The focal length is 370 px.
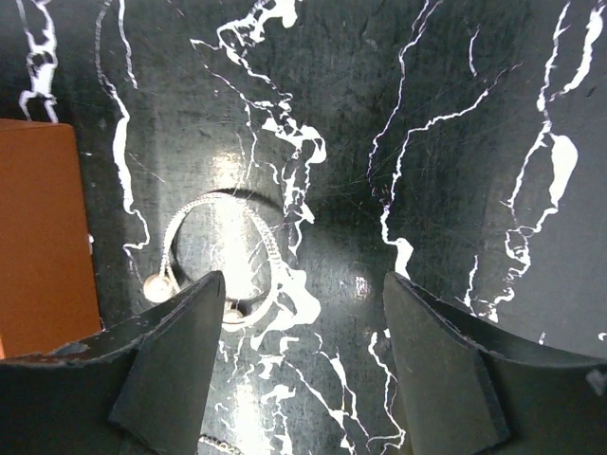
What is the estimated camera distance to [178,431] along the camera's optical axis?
9.5 cm

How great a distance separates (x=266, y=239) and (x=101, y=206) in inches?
3.70

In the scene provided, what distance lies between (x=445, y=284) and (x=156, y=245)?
149mm

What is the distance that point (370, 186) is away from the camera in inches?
6.47

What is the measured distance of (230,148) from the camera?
6.80 inches

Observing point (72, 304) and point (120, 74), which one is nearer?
point (120, 74)

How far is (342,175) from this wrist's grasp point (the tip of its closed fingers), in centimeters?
5.0

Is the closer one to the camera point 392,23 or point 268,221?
point 392,23

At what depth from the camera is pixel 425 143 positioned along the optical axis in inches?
6.05

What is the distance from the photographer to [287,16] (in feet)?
0.493

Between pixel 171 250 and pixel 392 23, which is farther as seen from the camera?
pixel 171 250

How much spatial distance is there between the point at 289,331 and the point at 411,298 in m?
0.101

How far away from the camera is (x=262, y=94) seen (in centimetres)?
16.2

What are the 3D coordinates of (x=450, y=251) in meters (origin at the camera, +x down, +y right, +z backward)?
(0.009, 0.064, -0.165)

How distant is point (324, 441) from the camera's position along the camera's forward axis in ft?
0.708

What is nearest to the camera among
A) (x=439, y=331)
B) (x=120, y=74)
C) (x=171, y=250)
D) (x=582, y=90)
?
(x=439, y=331)

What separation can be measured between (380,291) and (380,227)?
3.2 centimetres

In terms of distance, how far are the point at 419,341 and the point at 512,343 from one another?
2.8 cm

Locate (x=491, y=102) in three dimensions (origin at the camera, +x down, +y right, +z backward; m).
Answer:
(-0.050, 0.072, -0.144)

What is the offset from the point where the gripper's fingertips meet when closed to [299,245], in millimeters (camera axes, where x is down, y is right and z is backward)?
(-12, -2, -31)

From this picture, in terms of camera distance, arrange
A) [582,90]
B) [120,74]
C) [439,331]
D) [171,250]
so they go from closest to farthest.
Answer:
[439,331], [582,90], [120,74], [171,250]

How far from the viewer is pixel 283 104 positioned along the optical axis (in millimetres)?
161

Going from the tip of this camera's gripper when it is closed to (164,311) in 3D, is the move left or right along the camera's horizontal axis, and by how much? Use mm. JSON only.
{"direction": "left", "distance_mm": 37}

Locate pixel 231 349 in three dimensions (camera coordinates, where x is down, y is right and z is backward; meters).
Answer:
(0.067, -0.043, -0.210)

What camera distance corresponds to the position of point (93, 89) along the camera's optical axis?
0.587 ft

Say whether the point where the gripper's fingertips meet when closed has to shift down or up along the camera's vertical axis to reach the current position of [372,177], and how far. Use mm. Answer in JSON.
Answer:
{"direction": "up", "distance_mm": 43}

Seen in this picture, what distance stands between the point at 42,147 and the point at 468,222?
0.644 feet
